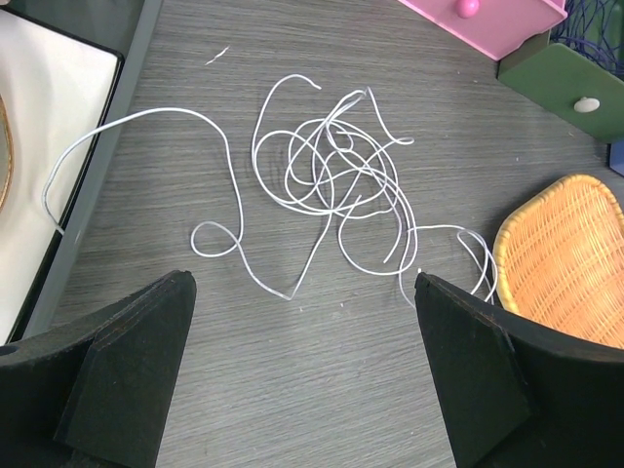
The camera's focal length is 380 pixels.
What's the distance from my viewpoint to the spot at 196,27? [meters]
0.283
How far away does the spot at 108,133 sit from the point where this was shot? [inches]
7.7
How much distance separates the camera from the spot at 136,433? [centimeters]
10.0
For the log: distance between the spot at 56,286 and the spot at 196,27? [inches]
8.2
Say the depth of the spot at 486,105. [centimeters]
38.5
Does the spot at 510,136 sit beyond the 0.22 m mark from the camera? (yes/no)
yes
